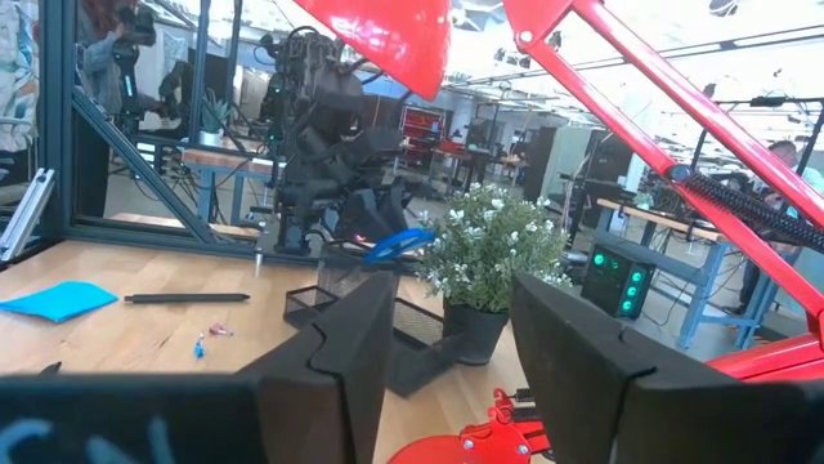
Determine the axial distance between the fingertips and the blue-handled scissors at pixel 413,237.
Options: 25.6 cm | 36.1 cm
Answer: 36.1 cm
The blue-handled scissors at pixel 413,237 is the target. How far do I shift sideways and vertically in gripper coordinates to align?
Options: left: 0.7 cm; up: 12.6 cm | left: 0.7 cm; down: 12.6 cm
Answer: left: 0.7 cm; down: 12.6 cm
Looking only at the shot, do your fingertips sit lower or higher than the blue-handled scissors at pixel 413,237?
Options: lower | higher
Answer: lower
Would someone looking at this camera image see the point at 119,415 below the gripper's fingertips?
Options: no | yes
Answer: yes
